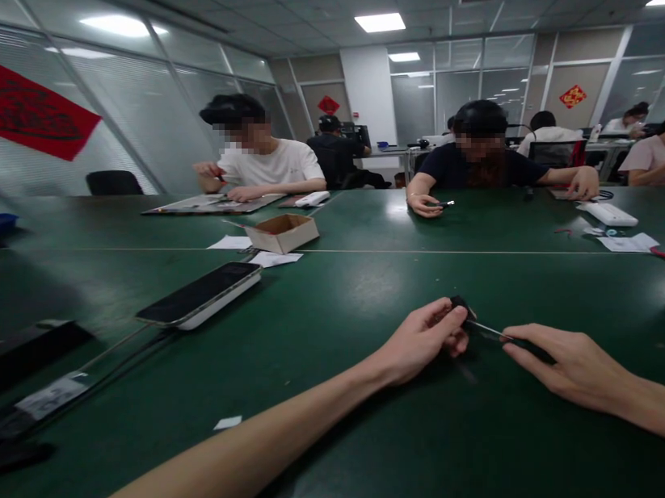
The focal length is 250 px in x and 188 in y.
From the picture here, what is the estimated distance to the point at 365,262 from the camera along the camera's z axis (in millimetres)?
552

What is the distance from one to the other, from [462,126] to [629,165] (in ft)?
3.323

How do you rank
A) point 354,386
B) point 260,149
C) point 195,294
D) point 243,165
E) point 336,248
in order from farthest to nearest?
point 243,165, point 260,149, point 336,248, point 195,294, point 354,386

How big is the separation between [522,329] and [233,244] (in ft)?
2.264

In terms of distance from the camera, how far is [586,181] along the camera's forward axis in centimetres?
58.2

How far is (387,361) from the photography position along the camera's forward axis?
0.823 feet

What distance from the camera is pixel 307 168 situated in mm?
1264

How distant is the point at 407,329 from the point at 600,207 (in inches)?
28.58

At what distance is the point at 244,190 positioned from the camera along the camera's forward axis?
43.34 inches

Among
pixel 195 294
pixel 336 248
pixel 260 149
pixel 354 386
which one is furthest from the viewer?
pixel 260 149

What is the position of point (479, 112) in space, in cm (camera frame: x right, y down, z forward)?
(45.0, -58.5, 67.1)

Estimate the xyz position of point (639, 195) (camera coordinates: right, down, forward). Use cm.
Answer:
(140.2, -33.1, 77.6)

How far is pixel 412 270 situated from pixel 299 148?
1.073 metres

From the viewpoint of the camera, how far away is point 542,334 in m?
0.207

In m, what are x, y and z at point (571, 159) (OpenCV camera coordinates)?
(1.942, -1.000, 1.546)

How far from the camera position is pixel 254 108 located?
3.774ft

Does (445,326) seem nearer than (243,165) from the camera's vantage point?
Yes

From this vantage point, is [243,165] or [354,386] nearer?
[354,386]

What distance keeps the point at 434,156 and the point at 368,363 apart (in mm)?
1025

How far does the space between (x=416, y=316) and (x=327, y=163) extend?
235.3 cm

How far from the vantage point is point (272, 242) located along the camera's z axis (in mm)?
631

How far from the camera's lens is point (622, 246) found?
379 millimetres

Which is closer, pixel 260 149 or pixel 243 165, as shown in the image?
pixel 260 149
